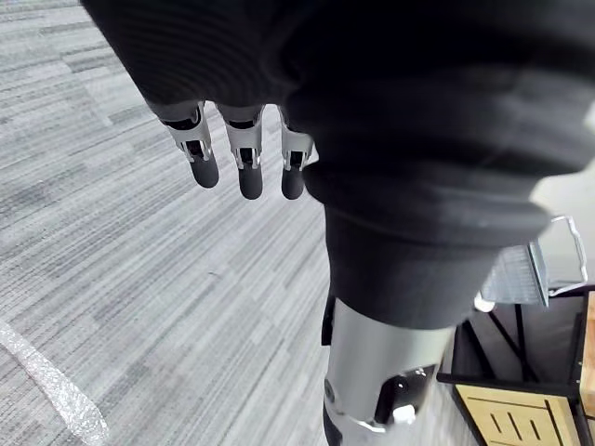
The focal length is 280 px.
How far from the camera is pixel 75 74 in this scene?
24.55 inches

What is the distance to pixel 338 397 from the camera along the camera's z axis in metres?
0.075

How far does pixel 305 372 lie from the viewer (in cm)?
85.5

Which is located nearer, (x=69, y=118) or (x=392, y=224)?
(x=392, y=224)

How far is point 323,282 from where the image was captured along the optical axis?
100.4 centimetres

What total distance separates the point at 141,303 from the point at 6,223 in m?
0.272

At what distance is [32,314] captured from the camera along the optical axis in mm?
490

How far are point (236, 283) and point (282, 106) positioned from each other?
2.410 feet

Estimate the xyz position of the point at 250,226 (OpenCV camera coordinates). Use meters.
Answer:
(-0.166, -0.020, 0.849)

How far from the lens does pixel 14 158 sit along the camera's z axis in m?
0.523

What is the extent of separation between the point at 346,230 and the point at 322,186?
0.038ft

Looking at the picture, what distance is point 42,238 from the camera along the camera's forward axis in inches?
20.70

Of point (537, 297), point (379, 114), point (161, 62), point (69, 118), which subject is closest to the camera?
point (379, 114)

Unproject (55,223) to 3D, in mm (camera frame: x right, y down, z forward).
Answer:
(-484, -19, 543)

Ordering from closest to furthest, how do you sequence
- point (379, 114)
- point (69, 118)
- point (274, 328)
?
point (379, 114) → point (69, 118) → point (274, 328)

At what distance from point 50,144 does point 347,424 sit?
0.756 m

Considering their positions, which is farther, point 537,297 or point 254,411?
point 537,297

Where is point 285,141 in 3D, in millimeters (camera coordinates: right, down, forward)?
(-10, -48, 146)

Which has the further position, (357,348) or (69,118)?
(69,118)

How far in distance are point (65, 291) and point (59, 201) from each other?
0.178 meters

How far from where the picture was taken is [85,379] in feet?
1.703

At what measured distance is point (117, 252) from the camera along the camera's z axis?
1.971ft

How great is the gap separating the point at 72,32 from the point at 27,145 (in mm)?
313
